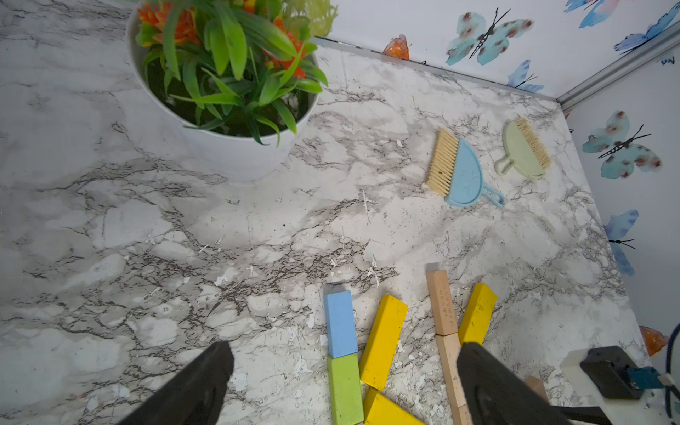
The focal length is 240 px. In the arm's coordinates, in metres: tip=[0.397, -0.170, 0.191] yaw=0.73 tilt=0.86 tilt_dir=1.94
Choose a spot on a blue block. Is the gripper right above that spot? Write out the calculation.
Blue block: pixel (341, 328)
Where the gripper would land: (280, 320)
Error right in the image ≈ 0.063 m
Error up in the image ≈ -0.008 m
Image right, in the arm's axes = (cos(yaw), sin(yaw)) = (cos(0.73), sin(0.73)) = (0.745, 0.667)
Image up, in the arm's axes = (-sin(yaw), cos(yaw)) = (-0.667, 0.745)
Move = error right · image right + error up · image up = 0.063 · (0.745, 0.667) + (-0.008) · (-0.667, 0.745) = (0.052, 0.036) m
New position = tip + move = (0.397, -0.170) + (0.052, 0.036) = (0.449, -0.134) m
Length of the move = √(0.052² + 0.036²) = 0.063 m
Lined up (within 0.02 m)? 0.063 ≥ 0.02, so no
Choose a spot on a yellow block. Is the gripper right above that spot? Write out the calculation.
Yellow block: pixel (379, 353)
Where the gripper would land: (280, 320)
Error right in the image ≈ 0.108 m
Error up in the image ≈ -0.034 m
Image right, in the arm's axes = (cos(yaw), sin(yaw)) = (cos(0.73), sin(0.73)) = (0.745, 0.667)
Image up, in the arm's axes = (-sin(yaw), cos(yaw)) = (-0.667, 0.745)
Move = error right · image right + error up · image up = 0.108 · (0.745, 0.667) + (-0.034) · (-0.667, 0.745) = (0.103, 0.047) m
New position = tip + move = (0.397, -0.170) + (0.103, 0.047) = (0.500, -0.123) m
Length of the move = √(0.103² + 0.047²) = 0.113 m
Lined up (within 0.02 m)? 0.113 ≥ 0.02, so no
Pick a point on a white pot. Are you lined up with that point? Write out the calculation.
White pot: pixel (234, 157)
Where the gripper would land: (280, 320)
Error right in the image ≈ -0.057 m
Error up in the image ≈ 0.118 m
Image right, in the arm's axes = (cos(yaw), sin(yaw)) = (cos(0.73), sin(0.73)) = (0.745, 0.667)
Image up, in the arm's axes = (-sin(yaw), cos(yaw)) = (-0.667, 0.745)
Move = error right · image right + error up · image up = -0.057 · (0.745, 0.667) + 0.118 · (-0.667, 0.745) = (-0.121, 0.050) m
New position = tip + move = (0.397, -0.170) + (-0.121, 0.050) = (0.276, -0.120) m
Length of the move = √((-0.121)² + 0.050²) = 0.131 m
Lined up (within 0.02 m)? 0.131 ≥ 0.02, so no
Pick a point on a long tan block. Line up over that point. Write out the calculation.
Long tan block: pixel (437, 279)
Where the gripper would land: (280, 320)
Error right in the image ≈ 0.200 m
Error up in the image ≈ 0.044 m
Image right, in the arm's axes = (cos(yaw), sin(yaw)) = (cos(0.73), sin(0.73)) = (0.745, 0.667)
Image up, in the arm's axes = (-sin(yaw), cos(yaw)) = (-0.667, 0.745)
Move = error right · image right + error up · image up = 0.200 · (0.745, 0.667) + 0.044 · (-0.667, 0.745) = (0.120, 0.166) m
New position = tip + move = (0.397, -0.170) + (0.120, 0.166) = (0.517, -0.004) m
Length of the move = √(0.120² + 0.166²) = 0.205 m
Already lined up (within 0.02 m)? 0.205 ≥ 0.02, so no
